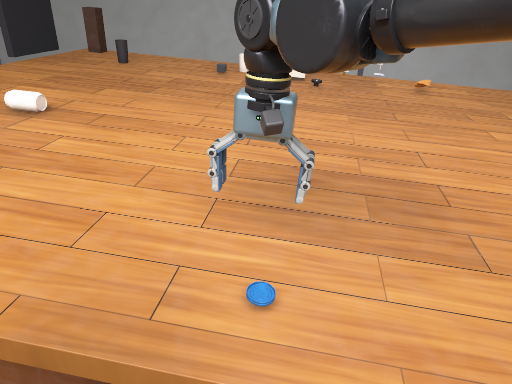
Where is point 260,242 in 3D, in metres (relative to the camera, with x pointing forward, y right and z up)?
(0.681, 0.009, -0.097)

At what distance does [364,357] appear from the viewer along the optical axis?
1.555 ft

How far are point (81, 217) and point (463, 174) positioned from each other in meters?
1.015

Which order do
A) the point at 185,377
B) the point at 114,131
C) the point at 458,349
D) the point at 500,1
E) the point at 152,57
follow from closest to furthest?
the point at 500,1 → the point at 185,377 → the point at 458,349 → the point at 114,131 → the point at 152,57

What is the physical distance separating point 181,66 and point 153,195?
165.0 cm

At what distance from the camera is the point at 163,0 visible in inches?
175.92

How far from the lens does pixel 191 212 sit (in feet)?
2.486

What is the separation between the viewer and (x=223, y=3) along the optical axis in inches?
171.96

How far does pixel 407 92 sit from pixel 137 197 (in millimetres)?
1745

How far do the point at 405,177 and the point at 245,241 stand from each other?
552 millimetres

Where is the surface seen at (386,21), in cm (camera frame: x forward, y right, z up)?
(31.3, 11.5, 15.1)

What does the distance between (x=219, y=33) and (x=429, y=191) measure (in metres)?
4.245

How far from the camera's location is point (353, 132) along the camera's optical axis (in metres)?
1.308

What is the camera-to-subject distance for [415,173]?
40.09 inches

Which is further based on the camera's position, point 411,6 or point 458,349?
point 458,349

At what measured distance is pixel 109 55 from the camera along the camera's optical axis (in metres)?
2.410

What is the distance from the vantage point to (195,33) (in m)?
4.587

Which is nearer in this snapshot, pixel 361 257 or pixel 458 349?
pixel 458 349

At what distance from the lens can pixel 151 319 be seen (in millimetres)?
505

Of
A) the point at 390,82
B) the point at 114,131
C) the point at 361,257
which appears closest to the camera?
the point at 361,257

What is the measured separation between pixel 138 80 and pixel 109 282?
1.486 m

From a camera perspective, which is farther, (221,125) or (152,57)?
(152,57)

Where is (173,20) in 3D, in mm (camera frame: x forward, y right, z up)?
(4559, -1061, 2206)
